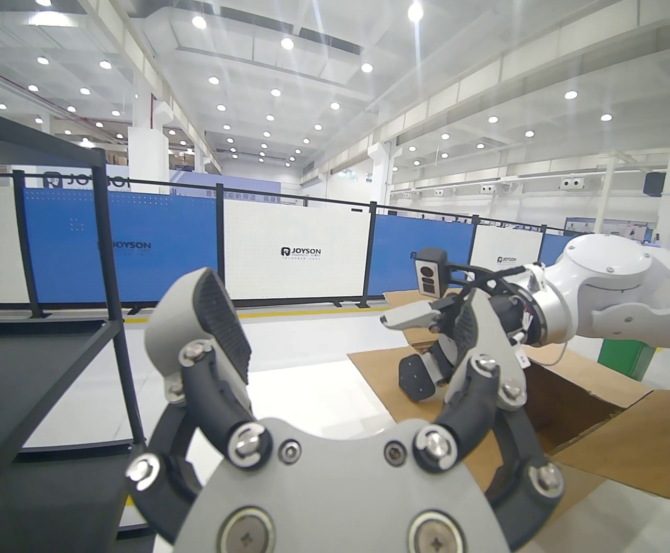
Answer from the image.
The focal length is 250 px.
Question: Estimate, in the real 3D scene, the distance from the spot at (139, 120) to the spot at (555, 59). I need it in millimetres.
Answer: 7484 millimetres

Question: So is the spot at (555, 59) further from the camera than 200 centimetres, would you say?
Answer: yes

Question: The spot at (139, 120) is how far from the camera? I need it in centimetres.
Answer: 440.3 centimetres

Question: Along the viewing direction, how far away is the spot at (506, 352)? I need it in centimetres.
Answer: 9.0 centimetres

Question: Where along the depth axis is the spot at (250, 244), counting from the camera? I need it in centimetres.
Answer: 228.9 centimetres

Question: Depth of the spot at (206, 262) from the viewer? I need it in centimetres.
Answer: 220.1 centimetres

